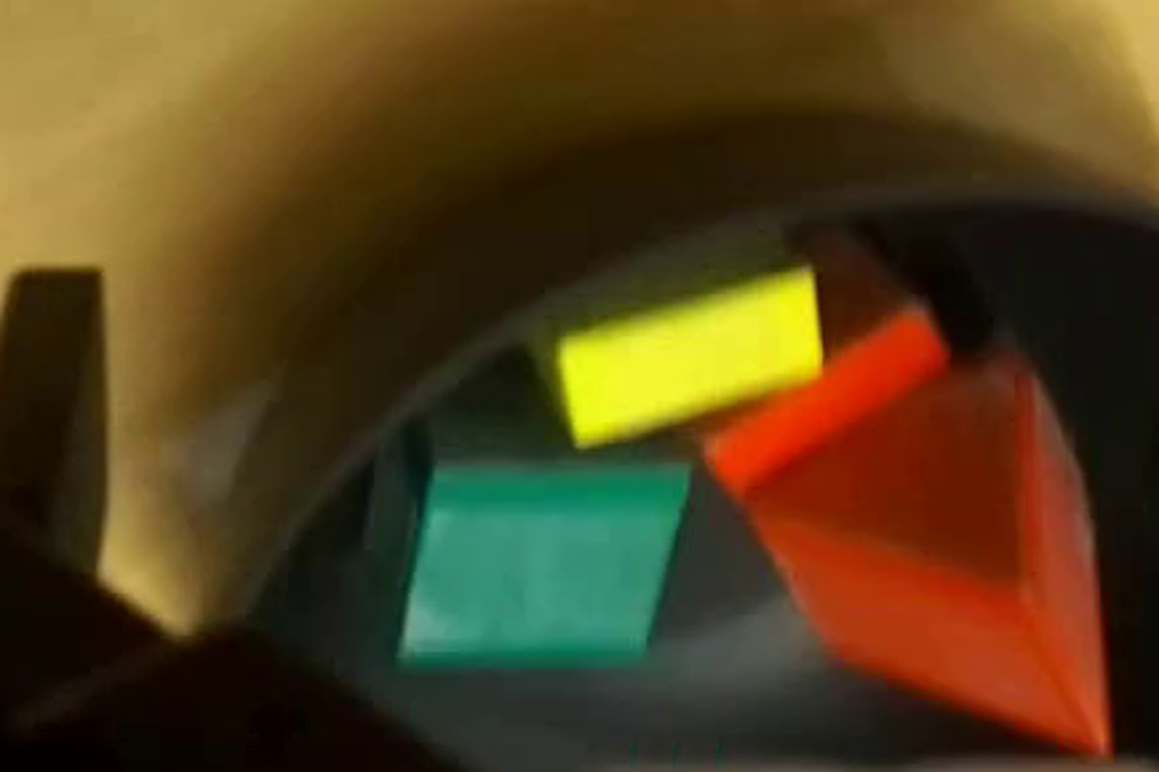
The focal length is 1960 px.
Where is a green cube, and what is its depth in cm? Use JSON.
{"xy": [540, 562], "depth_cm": 28.7}
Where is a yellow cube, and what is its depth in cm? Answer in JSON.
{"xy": [687, 359], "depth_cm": 26.9}
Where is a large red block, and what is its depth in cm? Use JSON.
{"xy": [952, 554], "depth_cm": 26.8}
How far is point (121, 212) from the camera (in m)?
0.28
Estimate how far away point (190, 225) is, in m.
0.28
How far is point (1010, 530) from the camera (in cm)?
26.6
